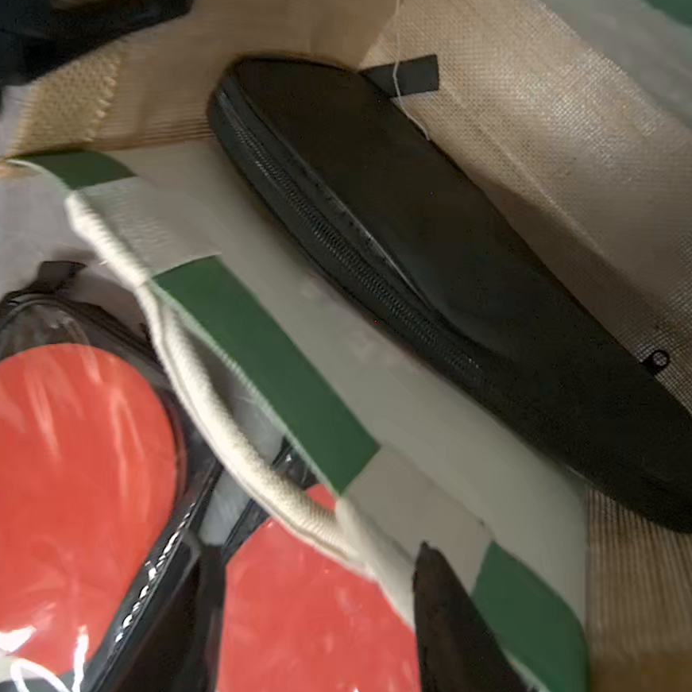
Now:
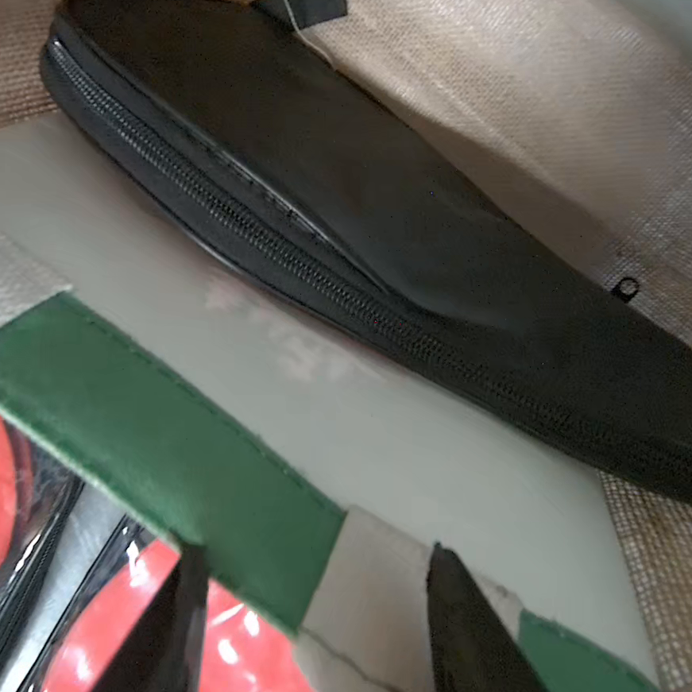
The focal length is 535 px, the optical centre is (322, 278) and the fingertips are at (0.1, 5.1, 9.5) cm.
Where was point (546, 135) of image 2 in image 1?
[600, 212]
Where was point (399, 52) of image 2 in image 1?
[478, 125]
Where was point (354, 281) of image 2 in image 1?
[409, 299]
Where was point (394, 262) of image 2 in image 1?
[441, 291]
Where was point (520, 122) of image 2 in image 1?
[577, 198]
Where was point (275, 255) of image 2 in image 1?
[353, 268]
